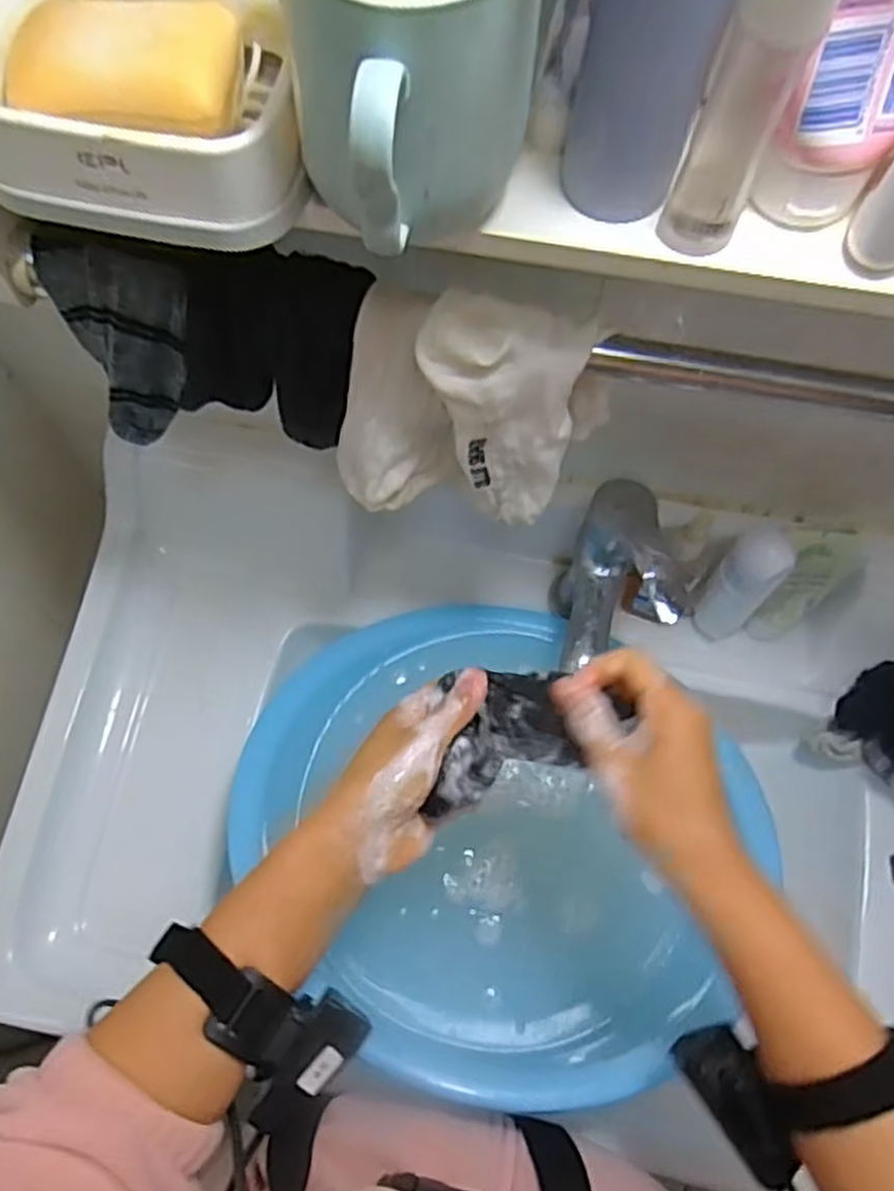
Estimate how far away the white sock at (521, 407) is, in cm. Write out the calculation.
Edges: (511, 301), (511, 525)
Real size ≈ 11.7 cm
Apparent size = 525 - 301 = 224 px
Focal length ≈ 790 px
Depth = focal length × real size / apparent size = 790 × 11.7 / 224 = 41.3 cm
